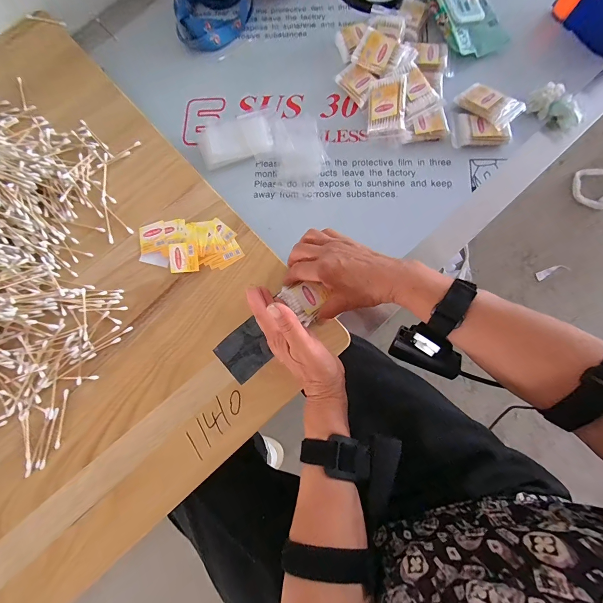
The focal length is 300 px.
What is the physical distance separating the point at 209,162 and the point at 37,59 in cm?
32.6

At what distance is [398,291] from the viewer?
1.018 feet

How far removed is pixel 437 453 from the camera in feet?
1.10

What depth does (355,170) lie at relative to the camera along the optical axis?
48.9cm

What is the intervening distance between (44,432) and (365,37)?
2.407ft

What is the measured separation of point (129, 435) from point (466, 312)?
16.39 inches

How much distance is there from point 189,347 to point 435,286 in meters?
0.30

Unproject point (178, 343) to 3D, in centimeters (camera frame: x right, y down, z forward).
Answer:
(-16.3, 5.6, 39.6)

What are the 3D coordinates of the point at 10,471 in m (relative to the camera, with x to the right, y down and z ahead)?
(-0.355, 0.207, 0.365)

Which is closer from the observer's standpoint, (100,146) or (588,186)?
(100,146)

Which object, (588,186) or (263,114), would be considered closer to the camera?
(263,114)

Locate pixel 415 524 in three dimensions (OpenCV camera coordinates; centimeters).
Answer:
(11.3, 22.1, 29.8)

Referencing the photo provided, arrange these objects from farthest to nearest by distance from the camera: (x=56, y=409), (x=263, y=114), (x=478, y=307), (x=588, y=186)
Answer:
1. (x=588, y=186)
2. (x=263, y=114)
3. (x=56, y=409)
4. (x=478, y=307)

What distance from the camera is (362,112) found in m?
0.50

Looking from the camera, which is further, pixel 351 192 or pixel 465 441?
pixel 351 192

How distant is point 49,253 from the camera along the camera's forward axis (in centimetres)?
41.7

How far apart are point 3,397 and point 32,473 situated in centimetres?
10.3

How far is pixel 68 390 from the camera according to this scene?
1.263 feet

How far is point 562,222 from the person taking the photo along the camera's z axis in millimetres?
916

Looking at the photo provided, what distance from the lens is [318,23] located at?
54.4 cm

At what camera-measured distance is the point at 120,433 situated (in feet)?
1.25

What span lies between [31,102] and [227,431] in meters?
0.59

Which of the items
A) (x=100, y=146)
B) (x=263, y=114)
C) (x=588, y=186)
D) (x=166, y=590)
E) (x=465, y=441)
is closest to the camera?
(x=465, y=441)
